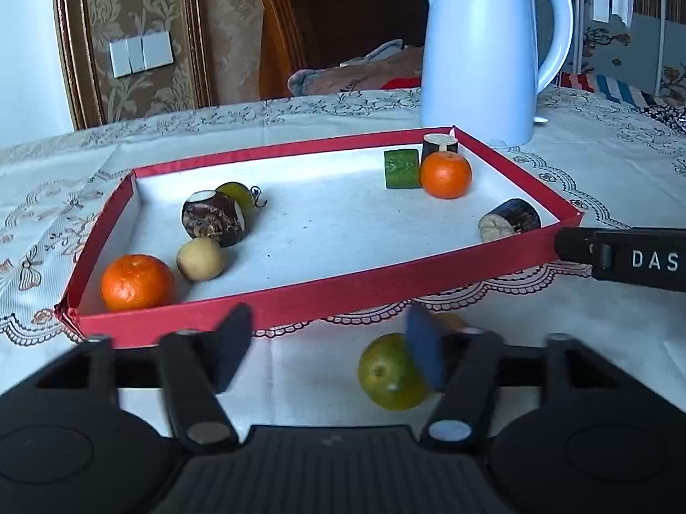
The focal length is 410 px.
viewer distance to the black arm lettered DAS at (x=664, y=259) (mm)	111
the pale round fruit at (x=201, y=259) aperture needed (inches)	1
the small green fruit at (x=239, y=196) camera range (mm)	305
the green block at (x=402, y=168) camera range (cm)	34
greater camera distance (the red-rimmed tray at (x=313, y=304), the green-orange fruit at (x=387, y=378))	red-rimmed tray
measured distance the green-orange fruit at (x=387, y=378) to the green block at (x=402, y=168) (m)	0.21
